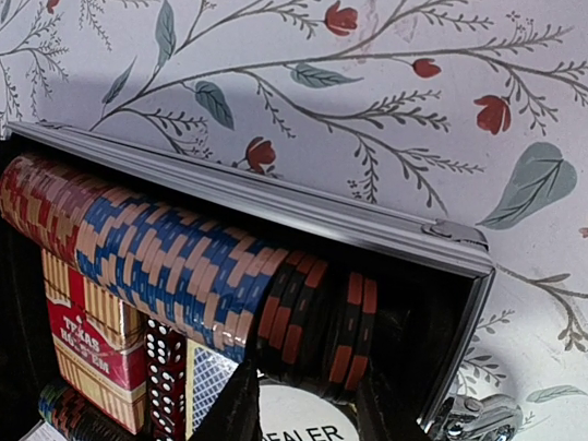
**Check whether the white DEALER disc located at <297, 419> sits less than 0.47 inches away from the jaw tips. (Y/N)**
N.

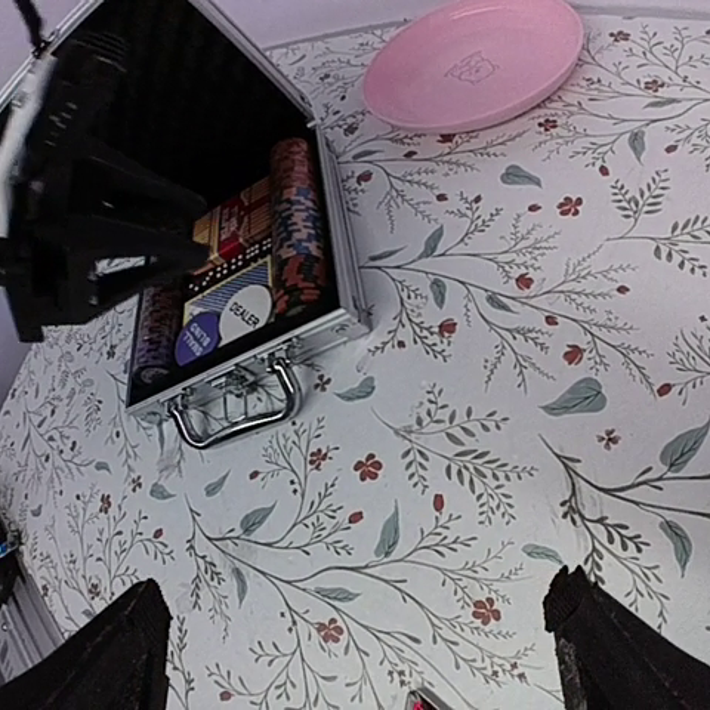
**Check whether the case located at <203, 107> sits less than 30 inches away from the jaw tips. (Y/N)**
Y.

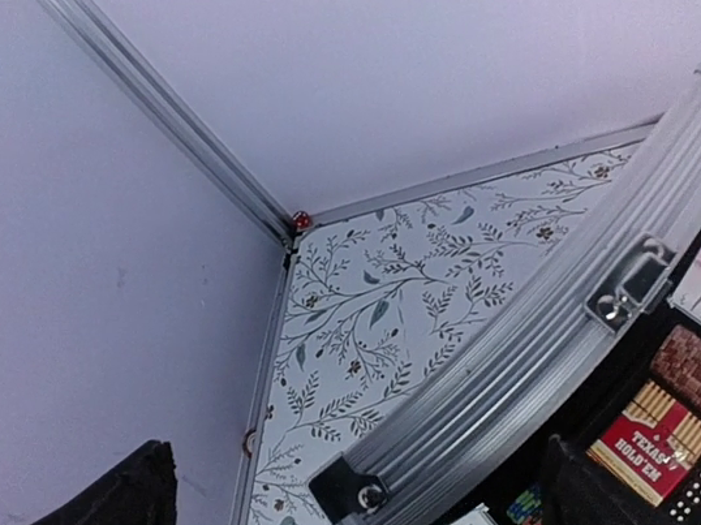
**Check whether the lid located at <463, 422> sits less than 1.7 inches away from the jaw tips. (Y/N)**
Y.

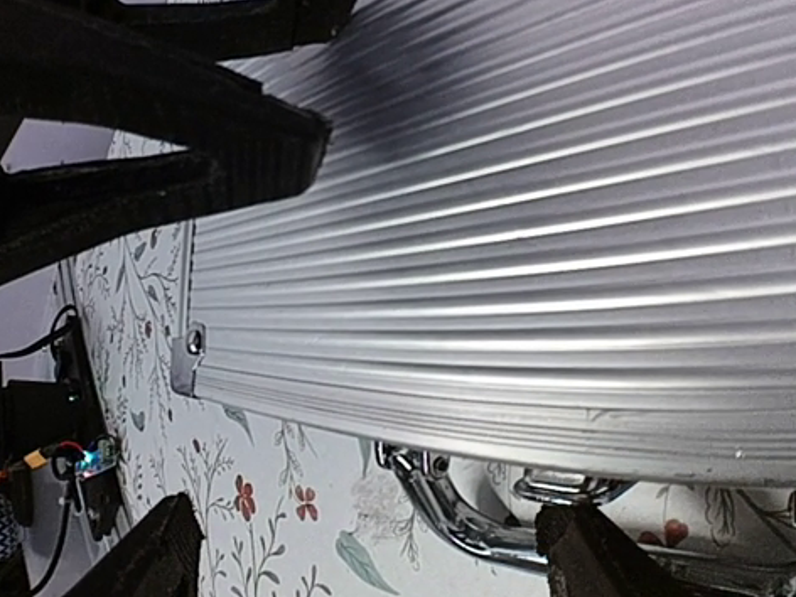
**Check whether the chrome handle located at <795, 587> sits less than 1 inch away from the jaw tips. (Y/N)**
N.

